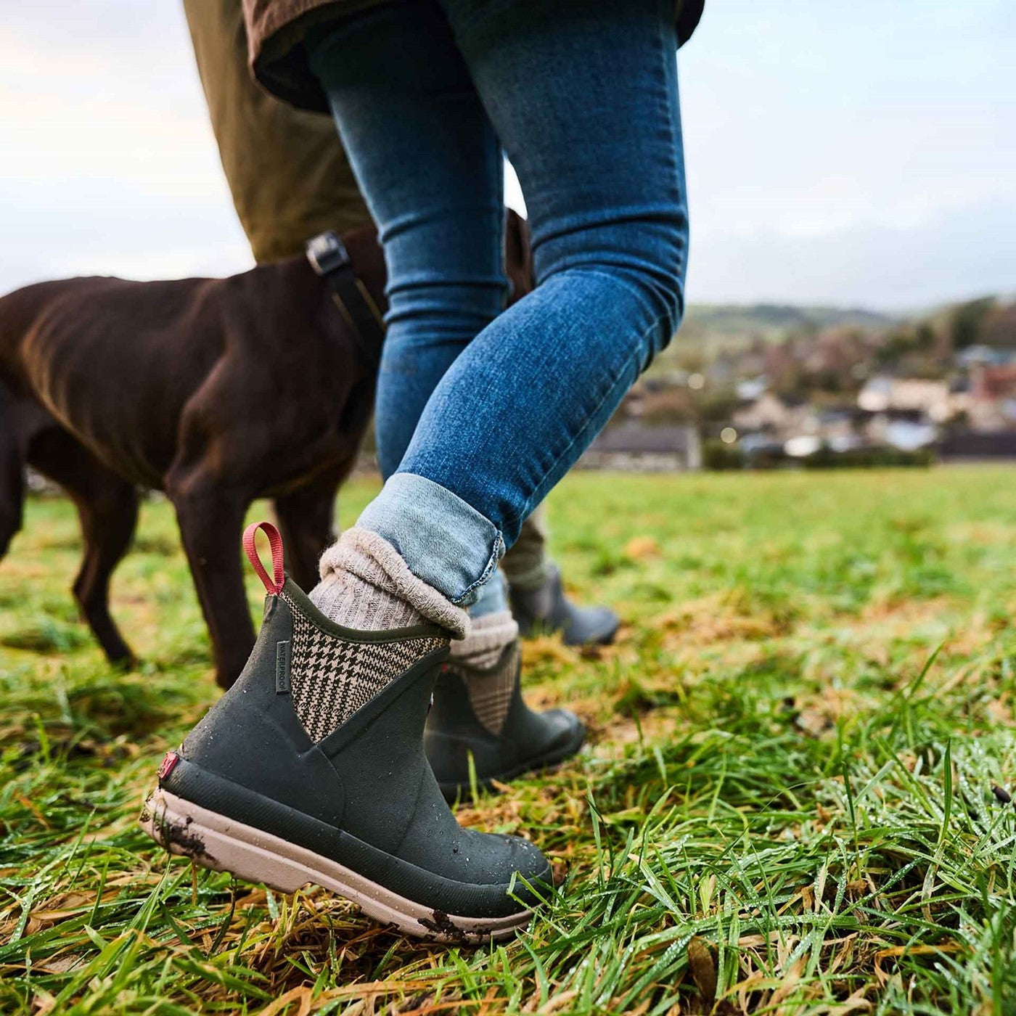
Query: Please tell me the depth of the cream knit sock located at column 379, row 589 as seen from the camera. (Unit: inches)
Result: 34.4 inches
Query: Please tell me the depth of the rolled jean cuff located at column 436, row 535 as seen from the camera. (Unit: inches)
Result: 34.2 inches
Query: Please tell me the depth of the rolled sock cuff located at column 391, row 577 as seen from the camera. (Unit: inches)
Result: 34.0 inches
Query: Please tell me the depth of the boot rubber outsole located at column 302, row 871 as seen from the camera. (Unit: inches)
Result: 33.5 inches
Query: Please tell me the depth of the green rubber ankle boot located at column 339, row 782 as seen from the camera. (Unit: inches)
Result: 34.1 inches
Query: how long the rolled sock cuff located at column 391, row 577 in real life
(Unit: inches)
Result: 4.4 inches
